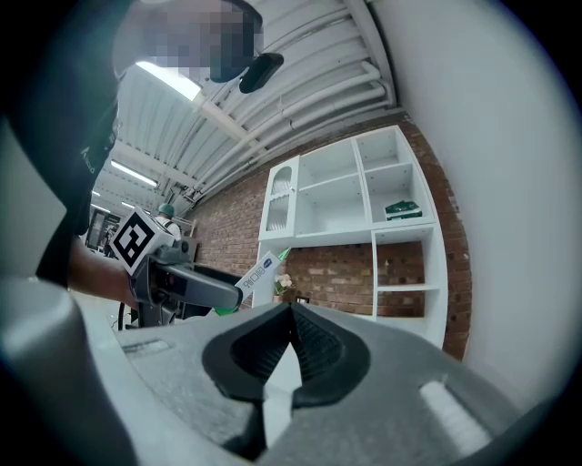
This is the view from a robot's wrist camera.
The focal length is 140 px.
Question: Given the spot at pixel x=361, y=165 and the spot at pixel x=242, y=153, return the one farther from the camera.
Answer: The spot at pixel x=242, y=153

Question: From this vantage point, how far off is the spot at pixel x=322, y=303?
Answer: 897 millimeters

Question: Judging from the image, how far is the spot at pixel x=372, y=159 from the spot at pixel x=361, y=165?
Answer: 354 millimeters

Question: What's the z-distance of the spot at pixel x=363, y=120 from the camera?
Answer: 1183 millimeters

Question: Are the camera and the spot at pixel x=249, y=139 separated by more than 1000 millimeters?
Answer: Yes

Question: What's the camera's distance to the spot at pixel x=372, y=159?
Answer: 902 millimeters

